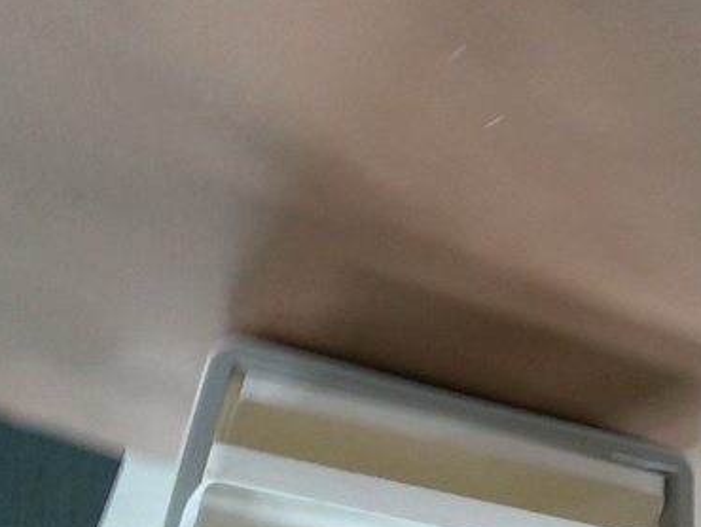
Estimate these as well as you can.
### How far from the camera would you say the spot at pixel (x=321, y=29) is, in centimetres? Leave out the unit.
19.1

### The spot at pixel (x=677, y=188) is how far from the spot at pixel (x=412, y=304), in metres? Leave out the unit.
0.136

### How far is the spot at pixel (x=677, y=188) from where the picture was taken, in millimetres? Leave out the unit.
205

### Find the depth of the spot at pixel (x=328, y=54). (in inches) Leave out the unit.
7.8

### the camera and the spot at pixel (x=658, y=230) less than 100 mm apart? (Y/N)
N.

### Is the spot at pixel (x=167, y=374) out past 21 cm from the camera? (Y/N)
Y.

